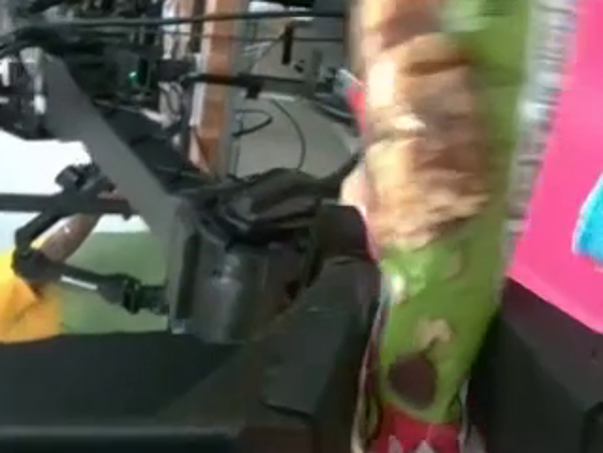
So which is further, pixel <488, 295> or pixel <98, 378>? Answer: pixel <98, 378>
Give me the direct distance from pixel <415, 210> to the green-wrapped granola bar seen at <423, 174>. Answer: 5 millimeters
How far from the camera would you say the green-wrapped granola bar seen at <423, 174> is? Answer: 78 millimeters
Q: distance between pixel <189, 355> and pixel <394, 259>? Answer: 3304 millimeters
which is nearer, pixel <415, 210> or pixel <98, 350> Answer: pixel <415, 210>
